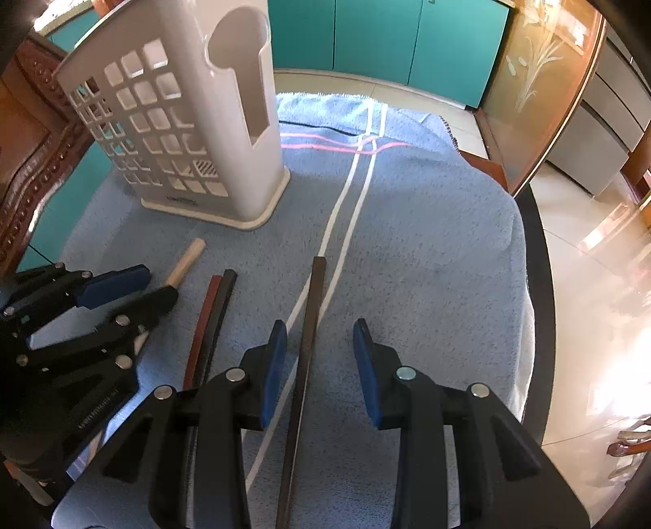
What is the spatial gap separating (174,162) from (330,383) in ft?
0.521

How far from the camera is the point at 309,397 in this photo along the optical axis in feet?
0.393

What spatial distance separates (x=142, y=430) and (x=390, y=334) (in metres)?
0.126

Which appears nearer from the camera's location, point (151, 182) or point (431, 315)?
point (431, 315)

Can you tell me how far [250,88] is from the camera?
115 mm

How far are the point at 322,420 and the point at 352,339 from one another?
48 millimetres

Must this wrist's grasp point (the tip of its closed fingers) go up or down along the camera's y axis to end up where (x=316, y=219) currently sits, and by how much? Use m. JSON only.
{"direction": "up", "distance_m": 0.067}

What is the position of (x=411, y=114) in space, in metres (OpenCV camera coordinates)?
(0.086, -0.145, 0.200)

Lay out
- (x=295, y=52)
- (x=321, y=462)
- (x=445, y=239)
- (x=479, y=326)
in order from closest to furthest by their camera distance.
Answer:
(x=321, y=462)
(x=479, y=326)
(x=445, y=239)
(x=295, y=52)

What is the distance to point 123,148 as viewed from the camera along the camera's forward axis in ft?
0.393

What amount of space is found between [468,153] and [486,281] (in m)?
0.159

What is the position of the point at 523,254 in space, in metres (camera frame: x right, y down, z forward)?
(0.148, -0.007, 0.139)

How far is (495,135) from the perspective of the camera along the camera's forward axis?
85.2cm

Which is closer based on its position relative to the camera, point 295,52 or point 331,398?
point 331,398

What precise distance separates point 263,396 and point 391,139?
0.205 metres

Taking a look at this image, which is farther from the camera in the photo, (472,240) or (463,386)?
(472,240)

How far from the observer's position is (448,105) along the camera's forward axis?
1.090m

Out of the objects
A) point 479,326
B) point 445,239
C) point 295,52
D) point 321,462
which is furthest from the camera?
point 295,52

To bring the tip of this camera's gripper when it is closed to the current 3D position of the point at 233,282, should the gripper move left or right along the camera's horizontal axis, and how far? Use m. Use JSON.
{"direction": "left", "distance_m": 0.057}

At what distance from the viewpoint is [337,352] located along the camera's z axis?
0.429ft

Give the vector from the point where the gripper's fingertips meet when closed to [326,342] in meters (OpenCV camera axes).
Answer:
(0.002, 0.006, 0.004)

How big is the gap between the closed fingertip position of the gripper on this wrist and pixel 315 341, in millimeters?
9

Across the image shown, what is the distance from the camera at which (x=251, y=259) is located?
0.159 meters

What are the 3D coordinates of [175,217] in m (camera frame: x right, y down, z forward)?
(-0.121, -0.039, 0.178)

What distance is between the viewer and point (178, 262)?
0.505 ft

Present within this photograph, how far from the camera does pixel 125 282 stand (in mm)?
127

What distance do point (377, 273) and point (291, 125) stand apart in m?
0.174
